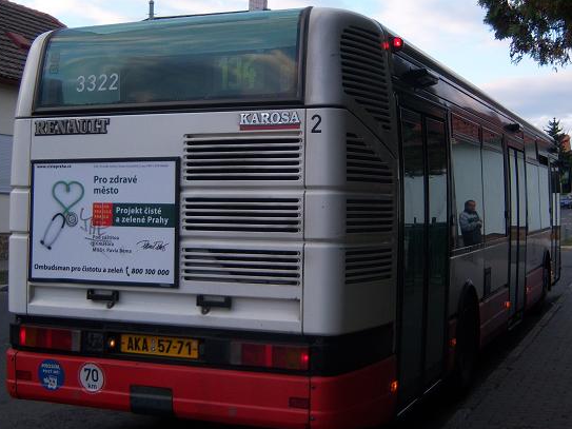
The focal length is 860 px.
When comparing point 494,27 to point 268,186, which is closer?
point 268,186

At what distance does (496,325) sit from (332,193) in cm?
512

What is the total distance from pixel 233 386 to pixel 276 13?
2.43 m

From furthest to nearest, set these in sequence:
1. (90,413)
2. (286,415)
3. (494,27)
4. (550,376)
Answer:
1. (494,27)
2. (550,376)
3. (90,413)
4. (286,415)

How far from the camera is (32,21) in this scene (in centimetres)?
2724

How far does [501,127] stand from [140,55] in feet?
18.4

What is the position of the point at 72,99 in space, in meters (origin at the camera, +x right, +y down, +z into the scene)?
(-1.51, -0.81, 6.07)

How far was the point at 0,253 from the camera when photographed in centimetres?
2333

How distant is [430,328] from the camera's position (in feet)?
22.4

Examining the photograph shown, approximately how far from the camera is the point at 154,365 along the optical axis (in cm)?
558

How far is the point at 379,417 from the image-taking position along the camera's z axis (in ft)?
18.5

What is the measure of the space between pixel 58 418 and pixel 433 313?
330 centimetres

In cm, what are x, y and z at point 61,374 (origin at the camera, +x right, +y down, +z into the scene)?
(-152, 108, 583)

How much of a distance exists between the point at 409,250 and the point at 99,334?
2.24m

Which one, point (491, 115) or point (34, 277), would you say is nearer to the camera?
point (34, 277)

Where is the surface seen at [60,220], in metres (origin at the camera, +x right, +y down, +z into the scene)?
(-1.56, 0.04, 5.96)

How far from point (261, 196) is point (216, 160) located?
40 cm

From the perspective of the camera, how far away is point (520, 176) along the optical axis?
37.9 ft

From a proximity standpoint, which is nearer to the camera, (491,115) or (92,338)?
(92,338)

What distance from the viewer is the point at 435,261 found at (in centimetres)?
687

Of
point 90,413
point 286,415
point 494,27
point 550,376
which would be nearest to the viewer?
point 286,415

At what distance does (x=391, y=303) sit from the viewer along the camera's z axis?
5.83 m

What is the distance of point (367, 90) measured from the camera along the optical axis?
18.4ft
